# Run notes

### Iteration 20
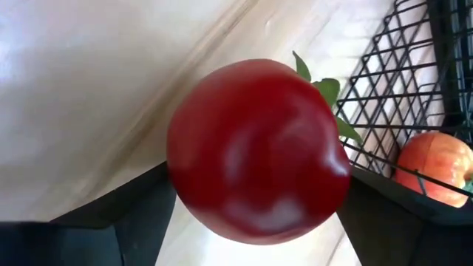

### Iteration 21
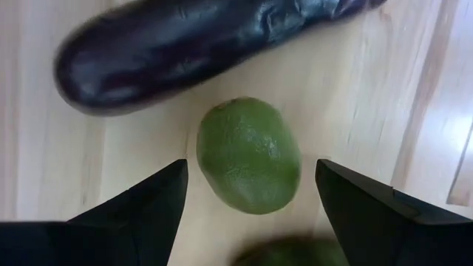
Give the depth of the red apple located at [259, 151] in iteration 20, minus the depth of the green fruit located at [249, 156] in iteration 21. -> -3.1 centimeters
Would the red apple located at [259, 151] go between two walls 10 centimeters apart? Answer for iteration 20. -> Yes
